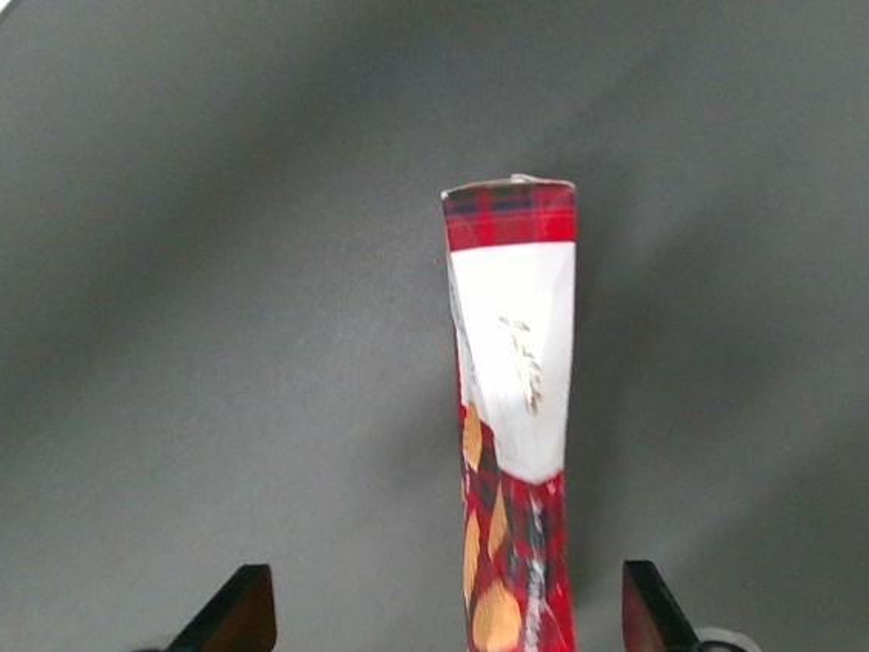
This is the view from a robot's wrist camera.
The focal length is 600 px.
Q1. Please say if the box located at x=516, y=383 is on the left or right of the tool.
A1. right

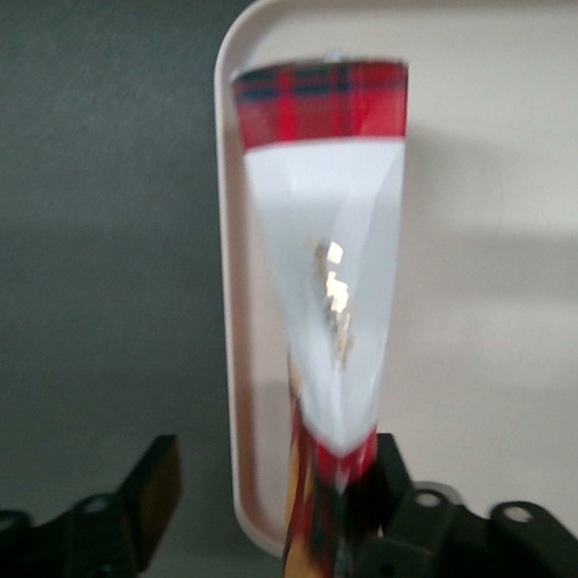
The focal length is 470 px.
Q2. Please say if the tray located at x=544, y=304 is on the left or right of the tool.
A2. right

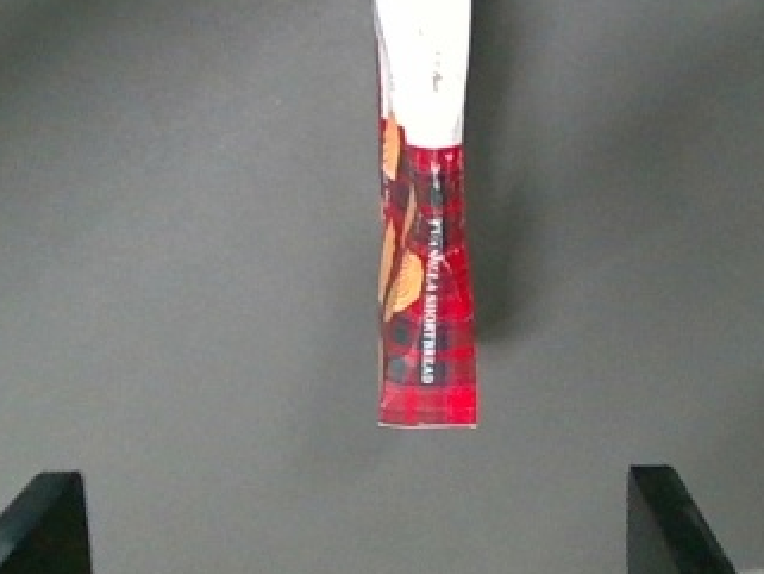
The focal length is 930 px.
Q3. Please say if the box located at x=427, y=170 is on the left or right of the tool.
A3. right

